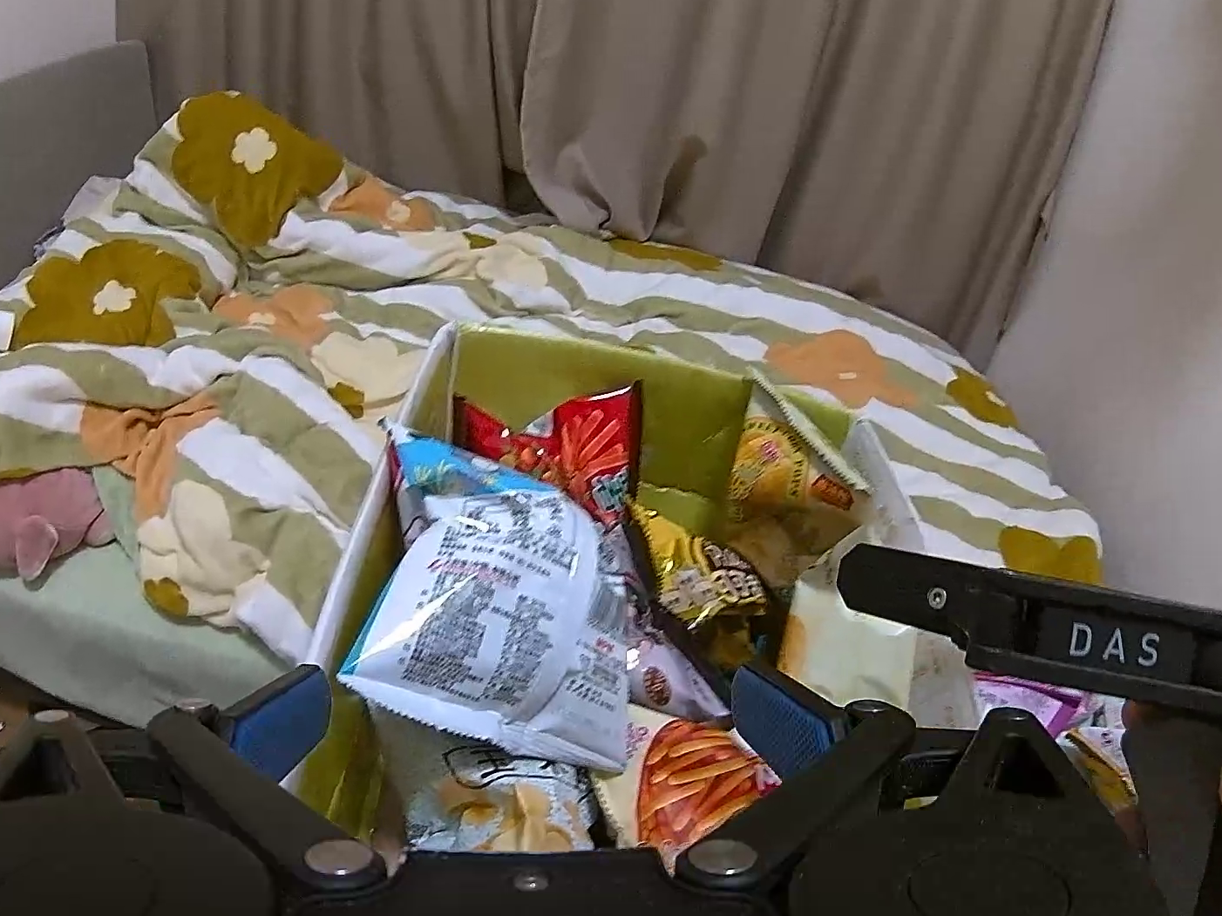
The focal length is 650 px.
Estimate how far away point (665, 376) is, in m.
0.341
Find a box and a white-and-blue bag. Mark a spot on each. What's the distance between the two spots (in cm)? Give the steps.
Box: pixel (378, 527), depth ~ 23.8 cm
White-and-blue bag: pixel (500, 606), depth ~ 19.3 cm
Gap in the image plane ~ 5.3 cm
Depth gap = 23.8 - 19.3 = 4.5 cm
Straight-line distance = sqrt(gap in the image plane**2 + depth gap**2) = sqrt(5.3**2 + 4.5**2) = 7.0 cm
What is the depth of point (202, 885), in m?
0.050
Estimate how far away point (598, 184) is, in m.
1.184
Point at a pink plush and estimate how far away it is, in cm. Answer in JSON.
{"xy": [12, 519], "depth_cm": 51.4}
